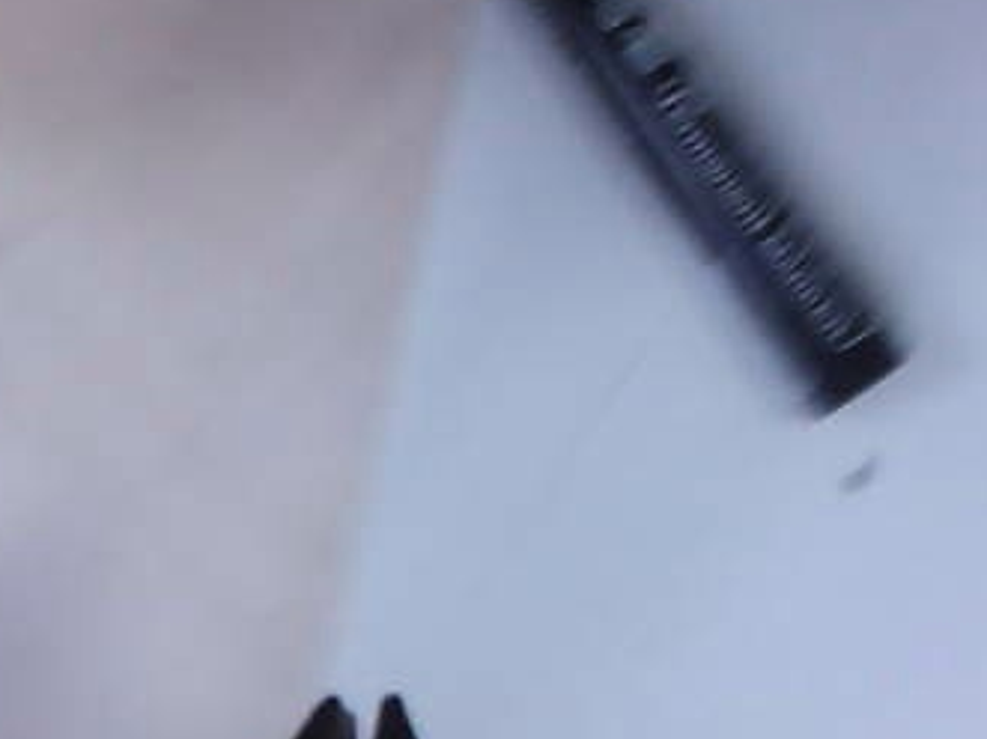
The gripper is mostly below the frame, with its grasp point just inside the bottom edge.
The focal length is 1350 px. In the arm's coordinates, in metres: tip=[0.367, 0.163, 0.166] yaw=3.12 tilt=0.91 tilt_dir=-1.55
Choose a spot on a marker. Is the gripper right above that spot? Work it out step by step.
Marker: pixel (648, 81)
Spot straight below the gripper: (493, 705)
Offset right in the picture ≈ 0.026 m
Offset up in the picture ≈ 0.102 m
Picture right, in the arm's axes = (cos(yaw), sin(yaw)) = (cos(3.12), sin(3.12)) = (-1.000, 0.022)
Picture up, in the arm's axes = (-sin(yaw), cos(yaw)) = (-0.022, -1.000)
Move = offset right * picture right + offset up * picture up = 0.026 * (-1.000, 0.022) + 0.102 * (-0.022, -1.000) = (-0.028, -0.101) m
New position = tip + move = (0.367, 0.163) + (-0.028, -0.101) = (0.339, 0.062) m
Length of the move = sqrt((-0.028)^2 + (-0.101)^2) = 0.105 m
Lined up (within 0.02 m)? 0.105 >= 0.02, so no
